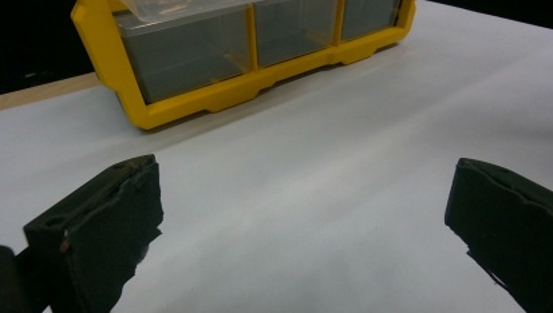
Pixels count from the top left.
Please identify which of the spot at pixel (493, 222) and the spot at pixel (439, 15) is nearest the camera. the spot at pixel (493, 222)
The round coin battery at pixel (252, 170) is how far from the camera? no round coin battery in view
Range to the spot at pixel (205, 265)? approximately 7.1 inches
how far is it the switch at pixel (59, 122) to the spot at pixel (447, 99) not in the image
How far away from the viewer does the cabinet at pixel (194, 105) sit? approximately 11.2 inches
